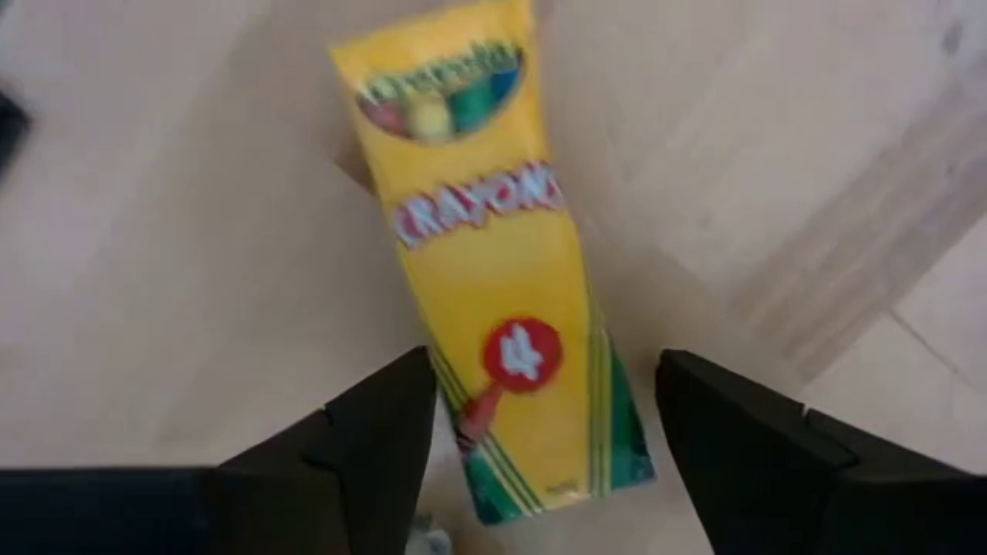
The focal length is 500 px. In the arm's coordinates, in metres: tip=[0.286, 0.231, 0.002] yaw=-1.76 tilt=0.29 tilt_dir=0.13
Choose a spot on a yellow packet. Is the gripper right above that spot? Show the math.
Yellow packet: pixel (440, 74)
Going straight down, the gripper lands at: (543, 365)
Gap right in the picture ≈ -0.017 m
Gap up in the picture ≈ 0.054 m
Picture right, in the arm's axes = (cos(yaw), sin(yaw)) = (cos(-1.76), sin(-1.76)) = (-0.188, -0.982)
Picture up, in the arm's axes = (-sin(yaw), cos(yaw)) = (0.982, -0.188)
Move = gap right × picture right + gap up × picture up = -0.017 × (-0.188, -0.982) + 0.054 × (0.982, -0.188) = (0.056, 0.007) m
New position = tip + move = (0.286, 0.231) + (0.056, 0.007) = (0.342, 0.238) m
Length of the move = √(0.056² + 0.007²) = 0.056 m
Lined up (within 0.02 m)? 0.056 ≥ 0.02, so no
